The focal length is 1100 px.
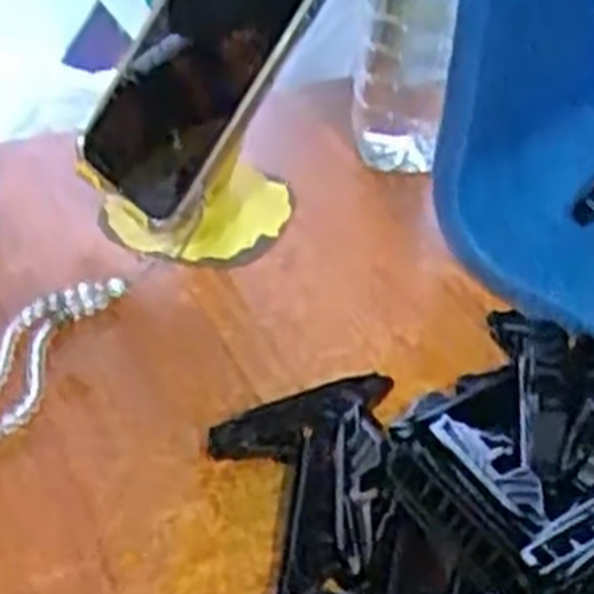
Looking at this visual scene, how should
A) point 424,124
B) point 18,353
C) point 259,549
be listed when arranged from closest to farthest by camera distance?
point 259,549 → point 18,353 → point 424,124

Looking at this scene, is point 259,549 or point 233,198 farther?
point 233,198

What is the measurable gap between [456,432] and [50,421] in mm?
160

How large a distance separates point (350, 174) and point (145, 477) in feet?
0.869

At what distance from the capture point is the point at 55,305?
1.617 feet

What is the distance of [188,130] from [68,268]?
0.142m

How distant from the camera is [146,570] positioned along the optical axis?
388 millimetres

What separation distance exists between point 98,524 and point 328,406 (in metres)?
0.100

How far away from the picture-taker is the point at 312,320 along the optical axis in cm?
50.1

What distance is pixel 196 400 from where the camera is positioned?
1.477ft

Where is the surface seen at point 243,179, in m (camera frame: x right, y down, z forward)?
(-0.028, -0.061, 0.568)

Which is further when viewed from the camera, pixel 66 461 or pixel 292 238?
pixel 292 238

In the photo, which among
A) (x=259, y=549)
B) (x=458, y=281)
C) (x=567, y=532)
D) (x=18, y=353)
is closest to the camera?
(x=567, y=532)

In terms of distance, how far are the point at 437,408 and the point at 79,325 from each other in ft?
0.530

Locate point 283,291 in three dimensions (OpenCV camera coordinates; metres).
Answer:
(-0.007, -0.003, 0.513)

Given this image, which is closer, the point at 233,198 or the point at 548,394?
the point at 548,394

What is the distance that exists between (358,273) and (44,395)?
171mm

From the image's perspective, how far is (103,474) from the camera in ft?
1.372

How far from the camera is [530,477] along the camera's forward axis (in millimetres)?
388

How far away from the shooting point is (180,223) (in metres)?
0.501

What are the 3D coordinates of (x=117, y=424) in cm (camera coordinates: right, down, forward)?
(-7.2, 5.1, 43.9)

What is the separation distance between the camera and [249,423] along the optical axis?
43.1 cm

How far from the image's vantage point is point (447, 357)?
0.488 m
